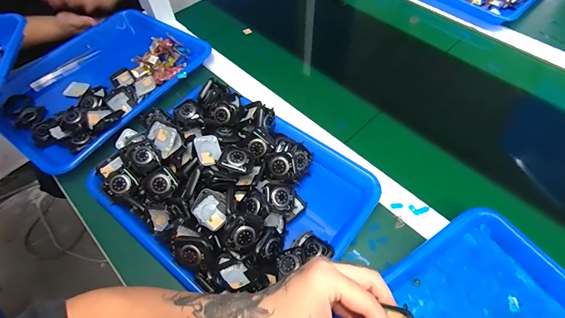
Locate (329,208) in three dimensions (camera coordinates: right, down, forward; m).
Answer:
(0.064, 0.067, 0.415)

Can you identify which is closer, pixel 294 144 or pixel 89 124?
pixel 294 144

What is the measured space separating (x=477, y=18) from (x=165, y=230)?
0.68 metres

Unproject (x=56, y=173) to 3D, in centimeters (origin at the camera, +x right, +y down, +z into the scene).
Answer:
(-31.5, 2.0, 43.2)

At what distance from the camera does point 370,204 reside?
0.39 meters

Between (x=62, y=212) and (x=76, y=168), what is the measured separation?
93.6 centimetres

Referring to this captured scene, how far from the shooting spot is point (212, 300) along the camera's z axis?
28.0 cm

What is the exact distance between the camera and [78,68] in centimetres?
59.7

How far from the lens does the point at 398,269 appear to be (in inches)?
13.64

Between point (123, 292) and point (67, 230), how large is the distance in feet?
3.46

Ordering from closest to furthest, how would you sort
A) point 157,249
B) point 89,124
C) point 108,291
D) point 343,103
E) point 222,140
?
1. point 108,291
2. point 157,249
3. point 222,140
4. point 89,124
5. point 343,103

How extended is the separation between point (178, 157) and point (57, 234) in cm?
105.6

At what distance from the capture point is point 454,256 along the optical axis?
0.37 m

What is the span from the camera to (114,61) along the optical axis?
644 millimetres

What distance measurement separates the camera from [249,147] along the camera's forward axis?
41.7 centimetres

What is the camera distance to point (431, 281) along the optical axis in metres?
0.35

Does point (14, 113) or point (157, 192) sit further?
point (14, 113)

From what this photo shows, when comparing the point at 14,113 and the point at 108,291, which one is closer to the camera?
the point at 108,291

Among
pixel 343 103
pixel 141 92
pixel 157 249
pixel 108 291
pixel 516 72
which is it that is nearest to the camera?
pixel 108 291

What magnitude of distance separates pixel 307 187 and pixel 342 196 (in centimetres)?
4.9

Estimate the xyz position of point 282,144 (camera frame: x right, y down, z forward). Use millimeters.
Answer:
(0, -20, 426)

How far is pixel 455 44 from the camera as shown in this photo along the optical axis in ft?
1.94

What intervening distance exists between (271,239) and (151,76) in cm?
36.3
